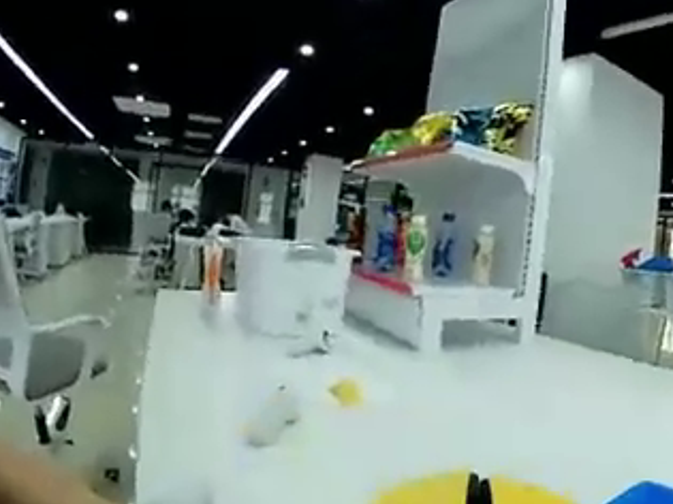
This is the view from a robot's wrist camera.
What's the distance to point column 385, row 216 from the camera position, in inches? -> 55.4 in or so.
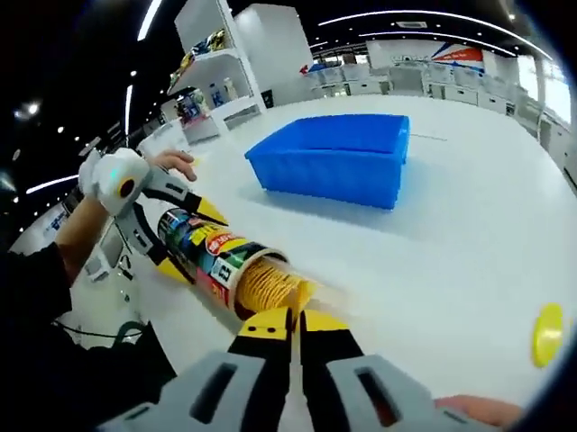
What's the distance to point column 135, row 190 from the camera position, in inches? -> 6.5 in or so.
